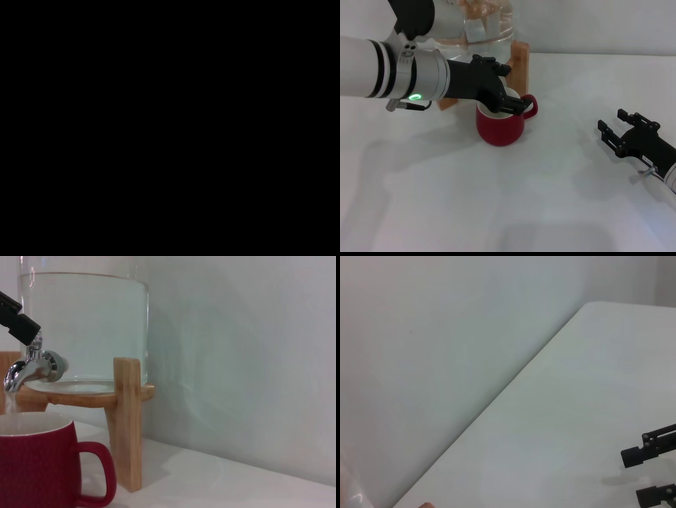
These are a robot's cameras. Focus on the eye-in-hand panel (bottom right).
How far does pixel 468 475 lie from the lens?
461 millimetres

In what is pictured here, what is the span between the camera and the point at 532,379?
23.93 inches

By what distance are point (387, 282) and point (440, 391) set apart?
0.492ft

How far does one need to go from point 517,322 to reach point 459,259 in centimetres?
16.5

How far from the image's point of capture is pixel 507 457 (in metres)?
0.479

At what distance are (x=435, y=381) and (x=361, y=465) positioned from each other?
125 mm

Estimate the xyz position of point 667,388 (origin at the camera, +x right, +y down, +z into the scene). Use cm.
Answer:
(21.9, 0.9, 55.4)

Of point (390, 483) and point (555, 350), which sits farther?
point (555, 350)

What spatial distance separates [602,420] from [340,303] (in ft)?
1.098

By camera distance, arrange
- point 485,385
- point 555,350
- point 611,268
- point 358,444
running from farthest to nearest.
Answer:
point 611,268, point 555,350, point 485,385, point 358,444

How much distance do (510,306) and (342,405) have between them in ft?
0.949

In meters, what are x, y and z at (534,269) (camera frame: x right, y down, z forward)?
(0.040, -0.168, 0.604)

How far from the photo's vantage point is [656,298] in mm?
1168

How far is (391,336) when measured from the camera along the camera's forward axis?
0.397 m

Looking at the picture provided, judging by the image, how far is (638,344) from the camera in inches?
25.85

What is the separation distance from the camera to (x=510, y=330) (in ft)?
1.923

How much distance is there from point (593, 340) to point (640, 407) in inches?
7.35

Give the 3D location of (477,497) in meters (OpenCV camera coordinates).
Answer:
(-0.034, 0.126, 0.435)

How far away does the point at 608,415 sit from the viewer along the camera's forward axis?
1.707 ft

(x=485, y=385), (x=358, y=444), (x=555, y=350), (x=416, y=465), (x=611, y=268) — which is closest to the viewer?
(x=358, y=444)

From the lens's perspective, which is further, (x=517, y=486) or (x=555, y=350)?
(x=555, y=350)

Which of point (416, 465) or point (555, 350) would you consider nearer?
point (416, 465)

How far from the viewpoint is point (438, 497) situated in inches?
17.33
